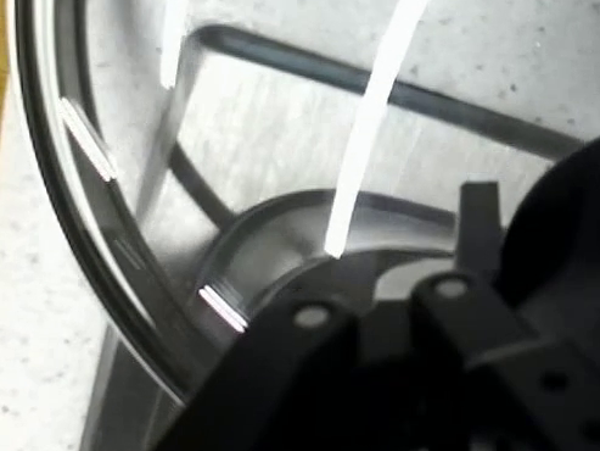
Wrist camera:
What's the camera depth reading for pixel <6, 146> in centimeters? Answer: 26.5
Measure how far pixel <200, 46> and pixel <375, 168> are from each other. Give it in centimeters. Answer: 5.5
Of pixel <584, 362> and pixel <375, 168>, which one is farther from the camera? Answer: pixel <375, 168>
Tell me whether pixel <329, 302> is closer to the camera than pixel <200, 46>. Answer: Yep.
Find the distance between pixel <402, 28> and the camera. Give it in centimeters. Answer: 21.6
For this image, determine the depth of pixel <422, 90>. Give it in centimeters. Answer: 22.4
